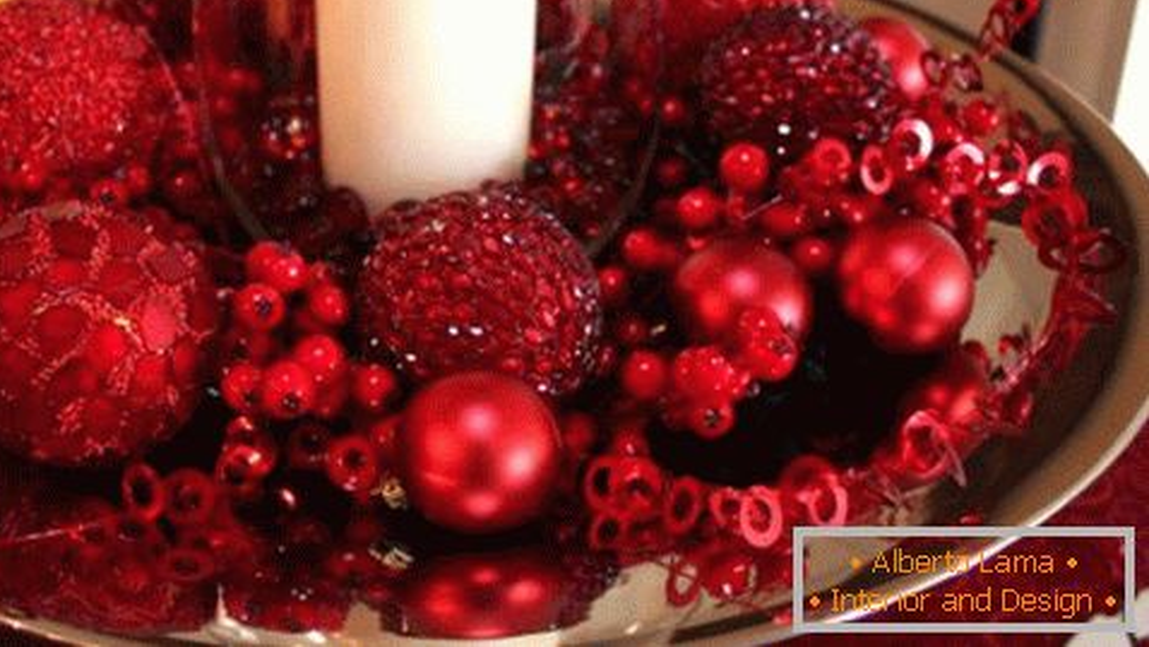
* **depth at the red glitter ornament ball at pixel (x=80, y=335):** 703 mm
* **the red berry sprig at pixel (x=299, y=378) distance from viewpoint:** 711 mm
* **camera-to-point (x=133, y=239) distance:** 726 mm
* **camera range to point (x=340, y=114):** 802 mm
* **depth reading for point (x=743, y=455):** 729 mm
* **point-to-point distance the red glitter ornament ball at pixel (x=80, y=335)–the red berry sprig at pixel (x=299, y=378):** 62 mm
